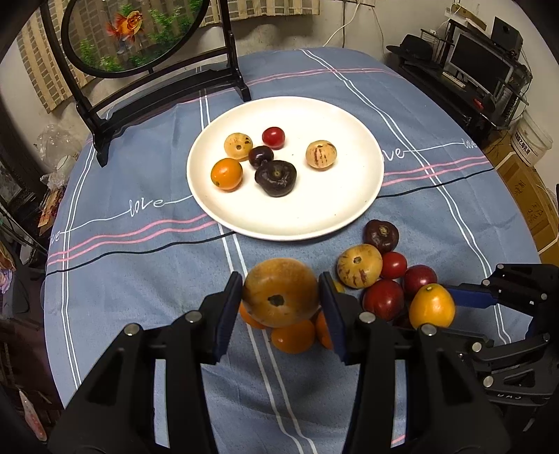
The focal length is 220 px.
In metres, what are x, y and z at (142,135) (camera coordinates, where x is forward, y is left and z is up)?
(0.345, 0.276, 0.173)

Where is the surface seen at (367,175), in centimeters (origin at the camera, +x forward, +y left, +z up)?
(25.0, -11.1, 5.7)

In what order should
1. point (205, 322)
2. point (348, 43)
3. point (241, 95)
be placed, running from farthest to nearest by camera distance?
point (348, 43), point (241, 95), point (205, 322)

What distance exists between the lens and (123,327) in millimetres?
183

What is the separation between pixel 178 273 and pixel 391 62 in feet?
5.091

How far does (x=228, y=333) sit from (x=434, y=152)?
15.24 inches

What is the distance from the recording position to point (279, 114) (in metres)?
0.318

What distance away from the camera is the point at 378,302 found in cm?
16.7

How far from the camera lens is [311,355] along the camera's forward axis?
0.574 feet

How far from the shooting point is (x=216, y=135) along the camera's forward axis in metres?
0.292

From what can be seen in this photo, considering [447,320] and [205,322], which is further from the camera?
[447,320]

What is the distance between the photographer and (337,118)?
0.977 ft

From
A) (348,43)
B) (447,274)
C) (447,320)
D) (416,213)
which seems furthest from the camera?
(348,43)

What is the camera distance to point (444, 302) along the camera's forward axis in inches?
4.23

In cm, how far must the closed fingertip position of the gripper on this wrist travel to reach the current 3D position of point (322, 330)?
7.5

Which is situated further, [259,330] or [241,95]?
[241,95]

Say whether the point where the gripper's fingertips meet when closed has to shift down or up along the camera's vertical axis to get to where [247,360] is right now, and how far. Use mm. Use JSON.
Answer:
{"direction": "down", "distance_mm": 99}

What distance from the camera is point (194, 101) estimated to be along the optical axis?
0.393 m

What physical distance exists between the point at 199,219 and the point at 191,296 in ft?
0.309

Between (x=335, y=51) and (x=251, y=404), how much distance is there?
2.585ft

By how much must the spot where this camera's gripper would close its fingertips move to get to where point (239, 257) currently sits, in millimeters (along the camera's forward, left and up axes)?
(98, 43, -4)

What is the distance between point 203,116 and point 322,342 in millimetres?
407

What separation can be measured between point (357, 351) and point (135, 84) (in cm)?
50.8

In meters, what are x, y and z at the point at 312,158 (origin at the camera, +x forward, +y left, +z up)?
(0.252, -0.040, 0.076)

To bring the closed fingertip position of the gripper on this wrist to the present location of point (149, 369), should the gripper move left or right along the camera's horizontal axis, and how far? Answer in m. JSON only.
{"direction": "left", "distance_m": 0.048}

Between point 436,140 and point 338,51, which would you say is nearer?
point 436,140

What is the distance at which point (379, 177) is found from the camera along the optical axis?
0.231m
